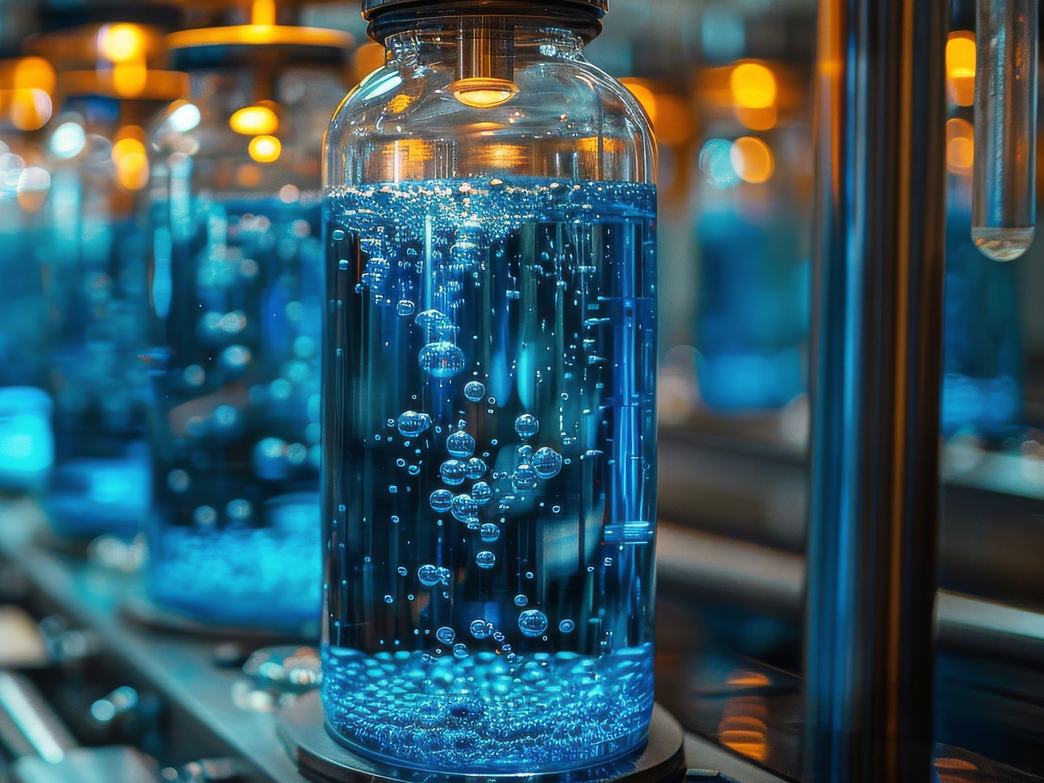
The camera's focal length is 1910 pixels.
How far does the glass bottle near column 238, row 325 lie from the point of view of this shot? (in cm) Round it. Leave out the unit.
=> 67
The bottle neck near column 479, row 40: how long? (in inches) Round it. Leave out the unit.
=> 2
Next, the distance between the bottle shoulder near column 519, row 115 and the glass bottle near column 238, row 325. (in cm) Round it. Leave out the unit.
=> 25
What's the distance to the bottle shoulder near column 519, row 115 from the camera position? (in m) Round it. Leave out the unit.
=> 0.44
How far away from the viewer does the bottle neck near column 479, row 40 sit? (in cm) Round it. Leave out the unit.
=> 44
